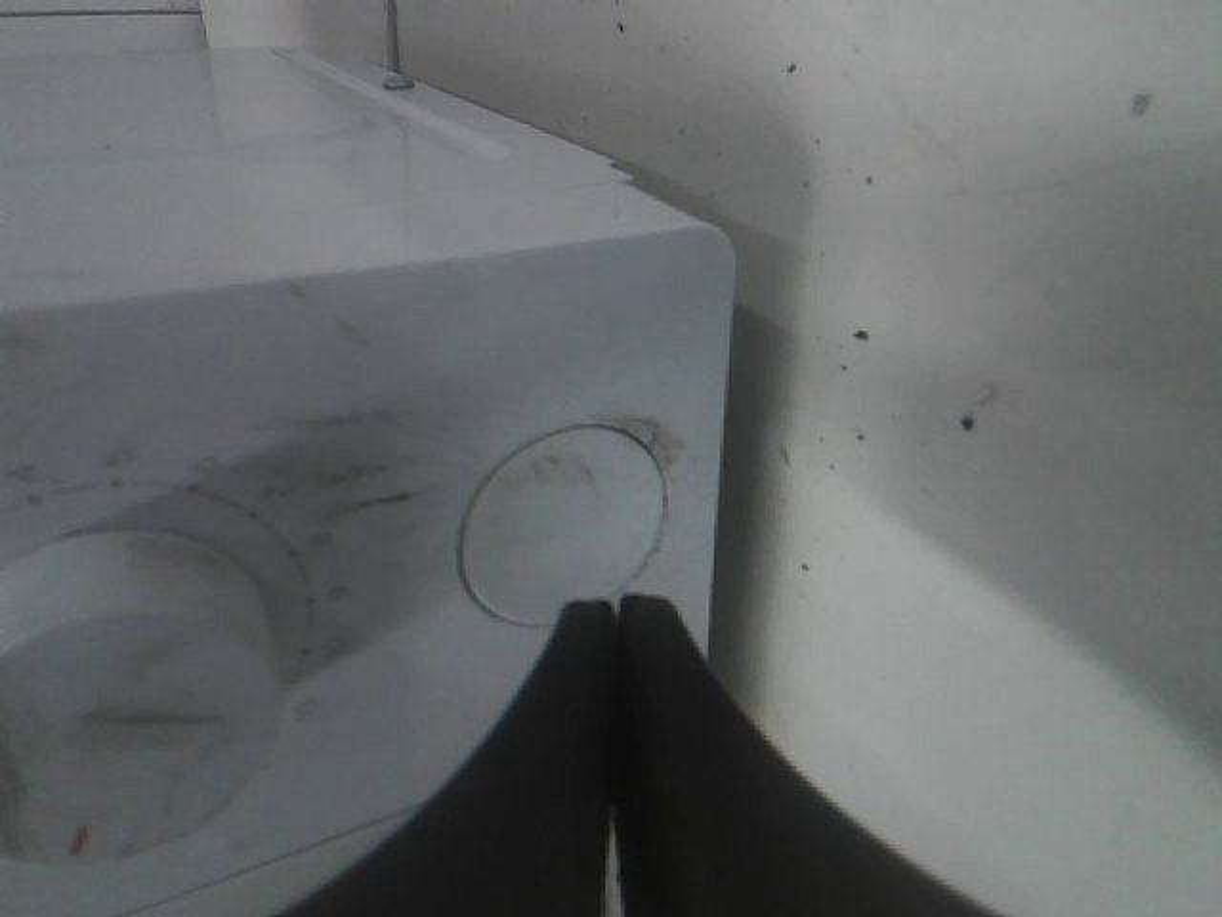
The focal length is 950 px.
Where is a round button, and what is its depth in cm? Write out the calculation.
Pixel: (564, 522)
Endpoints: (458, 566), (665, 477)
Apparent size = sqrt((665 - 458)**2 + (566 - 477)**2) = 225 px
Physical size ~ 3.7 cm
Depth = focal length * physical size / apparent size = 950 * 3.7 / 225 = 15.6 cm
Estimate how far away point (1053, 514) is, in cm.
12.6
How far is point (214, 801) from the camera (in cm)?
12.2
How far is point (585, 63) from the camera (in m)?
0.224
